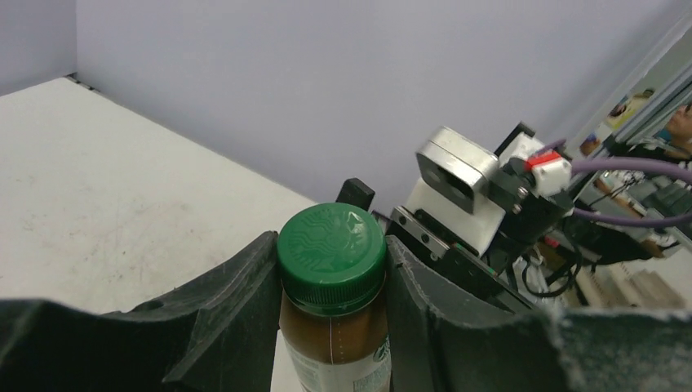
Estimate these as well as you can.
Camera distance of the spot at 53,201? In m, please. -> I'd say 0.526 m.
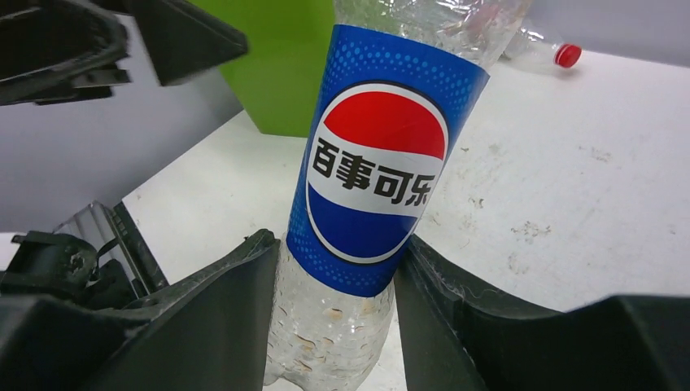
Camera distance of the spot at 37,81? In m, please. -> I'd say 0.144 m.
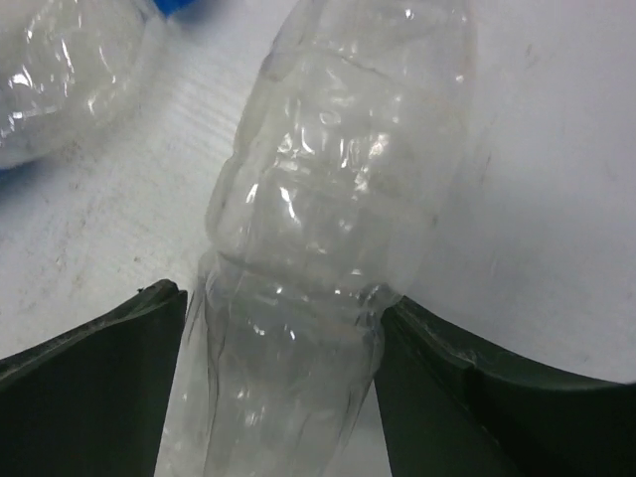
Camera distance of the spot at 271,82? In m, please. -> I'd say 0.146 m.
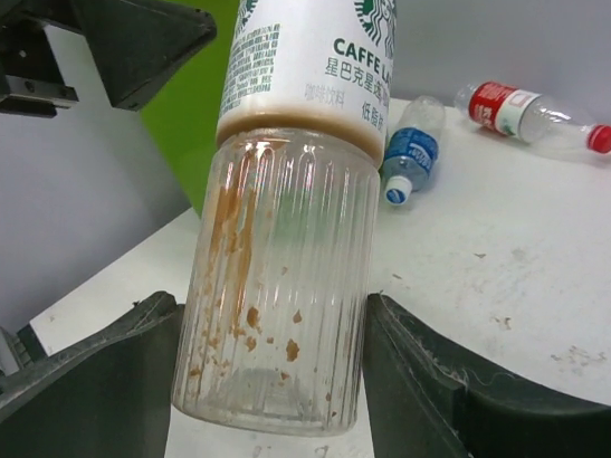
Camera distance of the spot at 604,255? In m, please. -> I'd say 0.495 m.
